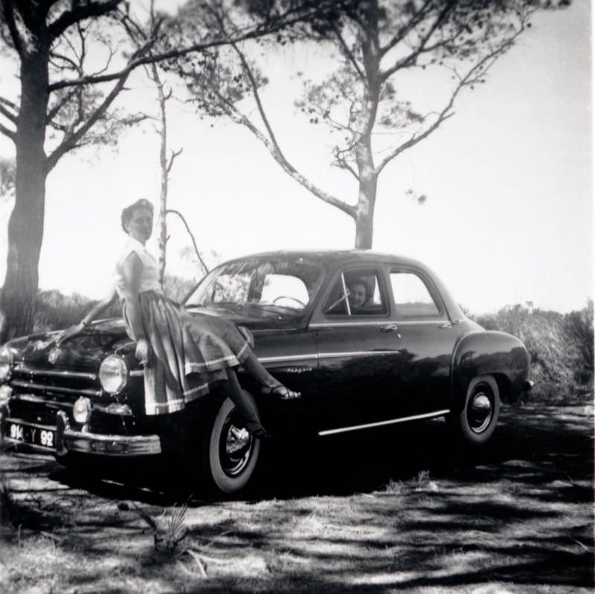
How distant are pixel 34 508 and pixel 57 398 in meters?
0.58

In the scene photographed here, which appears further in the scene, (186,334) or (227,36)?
(227,36)

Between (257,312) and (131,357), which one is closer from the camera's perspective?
(131,357)

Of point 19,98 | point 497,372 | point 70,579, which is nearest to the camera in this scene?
point 70,579

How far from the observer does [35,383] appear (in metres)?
3.61

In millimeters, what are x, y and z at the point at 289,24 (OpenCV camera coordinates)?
(-52, -1800, 4234)

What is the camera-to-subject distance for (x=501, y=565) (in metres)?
2.79

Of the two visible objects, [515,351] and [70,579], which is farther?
[515,351]

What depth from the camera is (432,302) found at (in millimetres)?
4961

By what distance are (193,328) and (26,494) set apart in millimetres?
1363

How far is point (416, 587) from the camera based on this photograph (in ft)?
8.29

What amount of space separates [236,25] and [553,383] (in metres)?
5.79

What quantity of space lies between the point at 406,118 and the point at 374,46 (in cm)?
75

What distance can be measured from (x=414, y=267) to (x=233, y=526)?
8.23ft

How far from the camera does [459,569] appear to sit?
107 inches

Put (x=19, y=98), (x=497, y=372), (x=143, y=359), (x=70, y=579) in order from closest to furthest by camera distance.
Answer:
(x=70, y=579) < (x=143, y=359) < (x=19, y=98) < (x=497, y=372)

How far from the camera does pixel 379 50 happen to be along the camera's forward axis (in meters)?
4.60

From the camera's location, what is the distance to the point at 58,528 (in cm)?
301

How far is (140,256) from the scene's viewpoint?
10.8 feet

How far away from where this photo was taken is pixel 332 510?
11.5 ft

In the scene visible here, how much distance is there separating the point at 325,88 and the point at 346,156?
68 centimetres

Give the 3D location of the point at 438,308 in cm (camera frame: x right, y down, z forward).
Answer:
(109, 9, 497)

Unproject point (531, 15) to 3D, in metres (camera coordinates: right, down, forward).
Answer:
(1.55, -1.86, 4.25)
